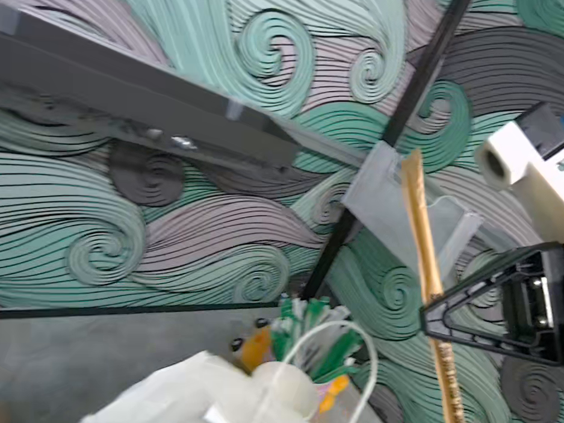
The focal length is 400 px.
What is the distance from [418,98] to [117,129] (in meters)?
0.618

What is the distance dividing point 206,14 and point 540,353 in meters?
0.604

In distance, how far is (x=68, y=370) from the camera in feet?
2.057

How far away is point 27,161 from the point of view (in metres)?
0.638

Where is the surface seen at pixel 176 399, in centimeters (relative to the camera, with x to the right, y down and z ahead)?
(-8.4, 14.7, 35.0)

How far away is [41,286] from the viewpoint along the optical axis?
0.726 meters

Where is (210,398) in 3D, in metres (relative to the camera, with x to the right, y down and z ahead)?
(-0.058, 0.153, 0.360)

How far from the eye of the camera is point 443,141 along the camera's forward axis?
0.821 meters

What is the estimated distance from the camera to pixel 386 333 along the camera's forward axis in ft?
2.857

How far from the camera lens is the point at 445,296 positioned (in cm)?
21.3

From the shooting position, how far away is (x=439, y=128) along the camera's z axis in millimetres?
834

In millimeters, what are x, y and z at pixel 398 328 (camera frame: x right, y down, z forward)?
(259, 245, 851)

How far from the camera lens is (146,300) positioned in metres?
0.840

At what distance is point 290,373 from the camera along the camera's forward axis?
1.723 ft

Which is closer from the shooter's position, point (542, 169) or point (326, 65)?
point (542, 169)

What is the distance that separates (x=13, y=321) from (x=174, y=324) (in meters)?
0.227

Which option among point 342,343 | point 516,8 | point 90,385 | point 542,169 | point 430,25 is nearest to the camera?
point 542,169

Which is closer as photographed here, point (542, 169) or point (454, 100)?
point (542, 169)

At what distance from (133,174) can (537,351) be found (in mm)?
645

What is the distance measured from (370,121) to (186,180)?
398 mm

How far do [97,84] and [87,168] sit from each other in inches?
9.58

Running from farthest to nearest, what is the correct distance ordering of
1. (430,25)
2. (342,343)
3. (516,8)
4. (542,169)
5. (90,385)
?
(430,25)
(516,8)
(90,385)
(342,343)
(542,169)

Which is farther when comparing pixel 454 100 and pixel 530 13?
pixel 454 100
